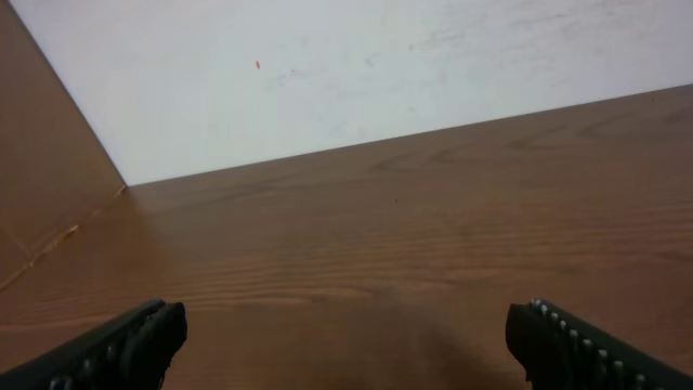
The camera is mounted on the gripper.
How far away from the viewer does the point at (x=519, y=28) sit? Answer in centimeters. It's about 51.7cm away.
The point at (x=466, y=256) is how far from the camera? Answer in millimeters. That's 340mm.
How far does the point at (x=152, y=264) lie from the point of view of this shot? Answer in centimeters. Approximately 45.8cm.
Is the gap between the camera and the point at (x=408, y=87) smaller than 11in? no
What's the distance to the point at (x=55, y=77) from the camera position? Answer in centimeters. Depth: 61.4cm.
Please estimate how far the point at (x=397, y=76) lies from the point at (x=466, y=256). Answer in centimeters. My estimate is 34.0cm.
